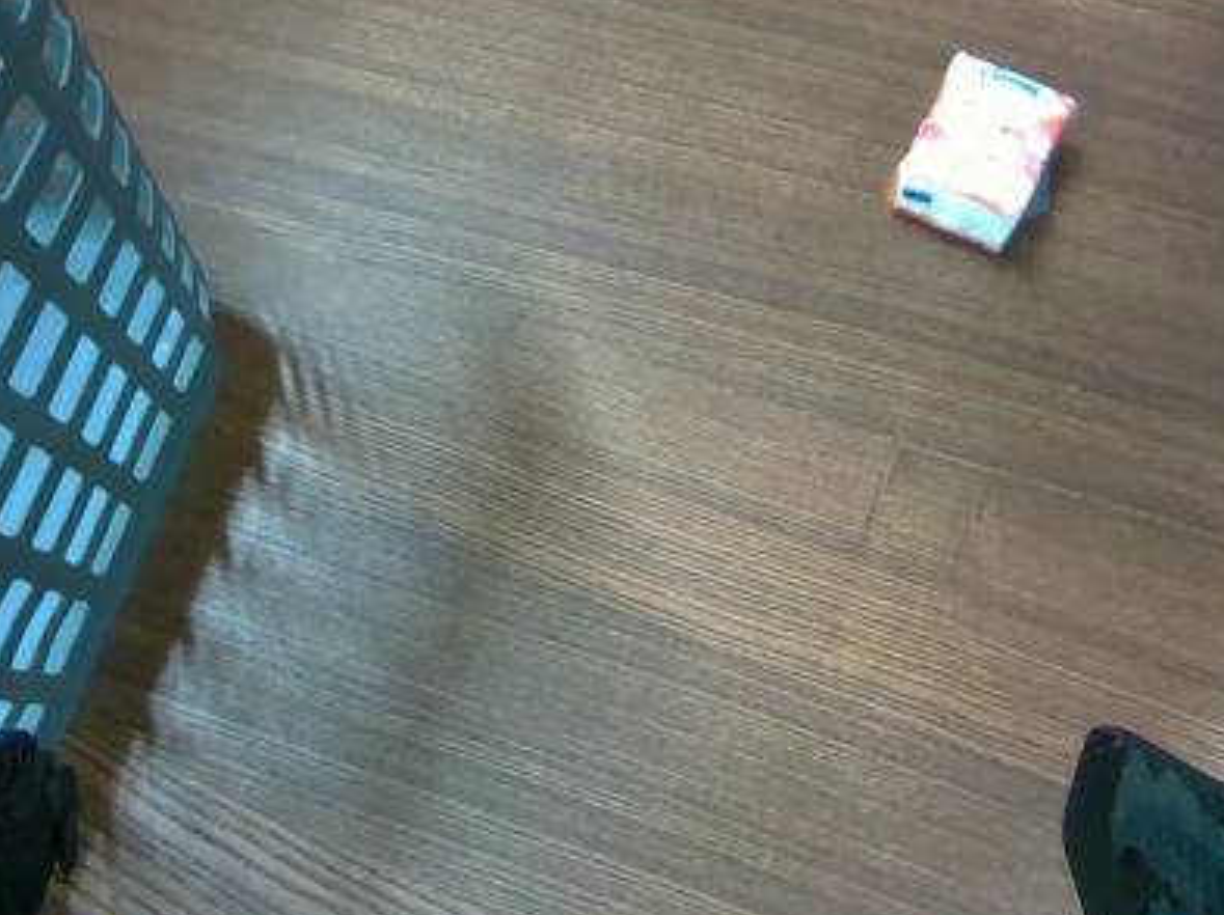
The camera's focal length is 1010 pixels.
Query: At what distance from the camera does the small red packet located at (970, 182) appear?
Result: 40.7 cm
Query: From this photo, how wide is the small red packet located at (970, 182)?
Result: 5.3 cm
